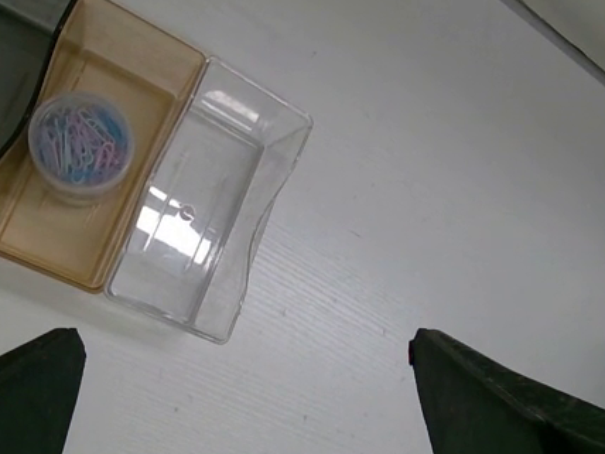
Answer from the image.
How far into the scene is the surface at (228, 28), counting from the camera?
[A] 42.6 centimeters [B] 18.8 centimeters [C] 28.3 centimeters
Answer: [A]
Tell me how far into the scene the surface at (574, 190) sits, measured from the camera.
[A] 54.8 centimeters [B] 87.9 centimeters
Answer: [A]
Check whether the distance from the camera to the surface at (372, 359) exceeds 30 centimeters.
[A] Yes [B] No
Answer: [A]
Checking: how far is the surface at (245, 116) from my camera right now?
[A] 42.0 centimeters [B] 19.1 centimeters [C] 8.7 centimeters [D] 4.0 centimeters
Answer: [A]
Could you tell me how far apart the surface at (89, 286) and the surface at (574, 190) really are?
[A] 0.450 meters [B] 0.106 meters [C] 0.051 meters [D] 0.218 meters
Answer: [A]
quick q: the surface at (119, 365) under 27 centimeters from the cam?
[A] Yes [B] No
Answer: [B]
